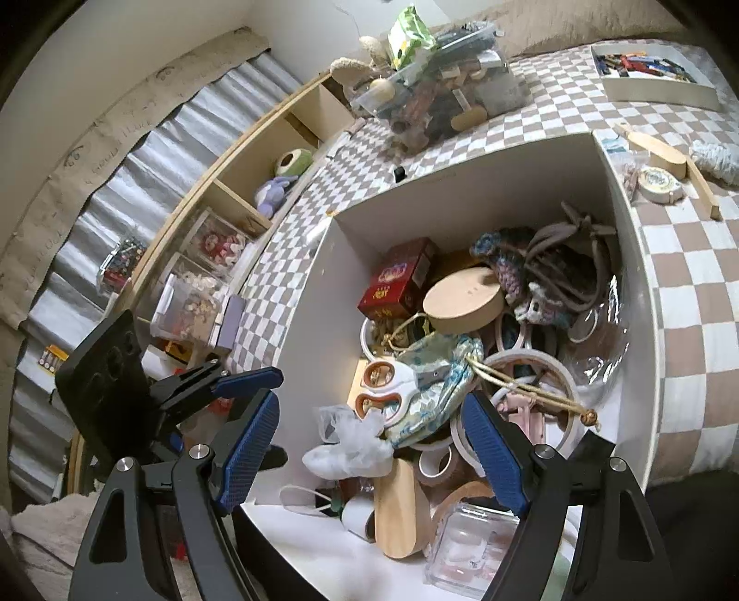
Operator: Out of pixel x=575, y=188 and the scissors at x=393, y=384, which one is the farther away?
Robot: scissors at x=393, y=384
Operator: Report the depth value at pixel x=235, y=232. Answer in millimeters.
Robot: 844
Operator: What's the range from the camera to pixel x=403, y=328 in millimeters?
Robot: 261
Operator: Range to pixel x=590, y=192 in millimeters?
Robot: 145
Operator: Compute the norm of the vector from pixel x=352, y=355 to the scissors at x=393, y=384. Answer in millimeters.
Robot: 79
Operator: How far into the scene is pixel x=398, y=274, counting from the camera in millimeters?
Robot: 272
